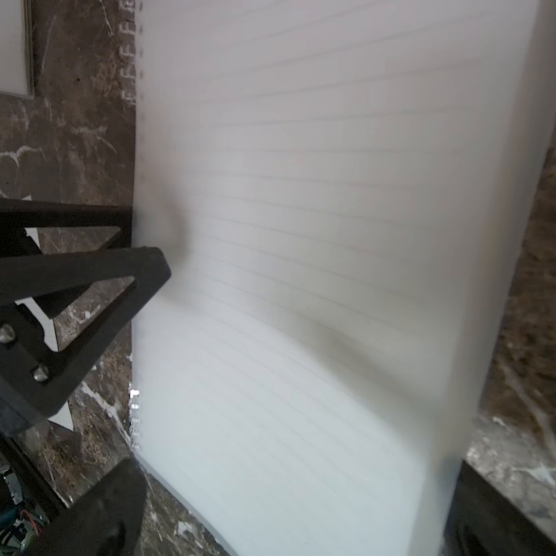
Question: If the end effector should aim straight at the small white notebook at x=344, y=124, what in-plane move is needed, in cm?
Answer: right 1.8 cm, then up 8.4 cm

Question: Along the direction of approach, how far does the small white notebook at x=344, y=124 lie ahead of the tips, in cm?
Answer: 6.1 cm

